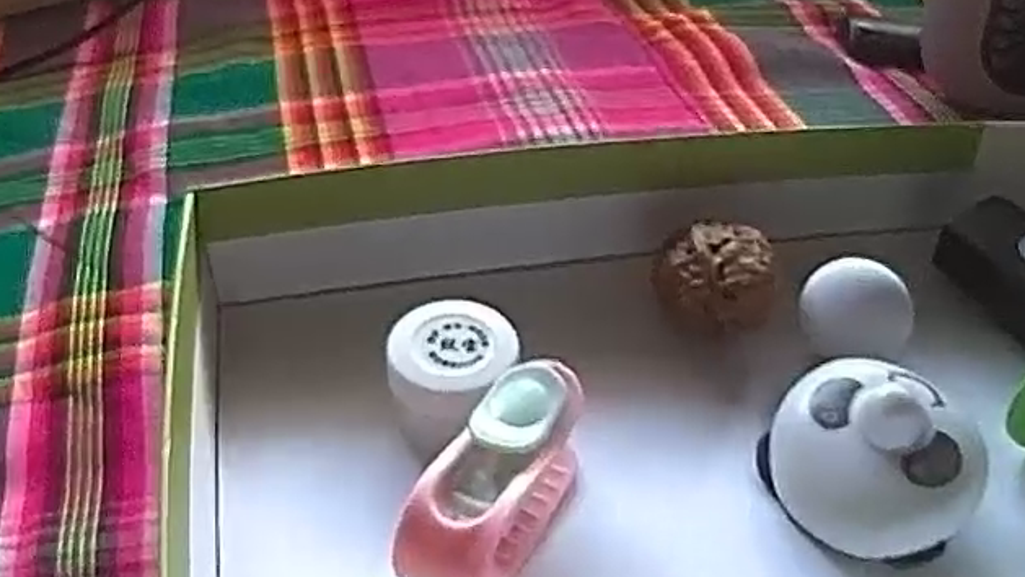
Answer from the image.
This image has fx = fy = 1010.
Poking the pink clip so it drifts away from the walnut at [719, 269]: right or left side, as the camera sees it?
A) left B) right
B) right
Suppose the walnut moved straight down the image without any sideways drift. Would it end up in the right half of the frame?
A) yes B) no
A) yes
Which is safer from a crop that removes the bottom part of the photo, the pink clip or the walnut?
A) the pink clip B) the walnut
B) the walnut
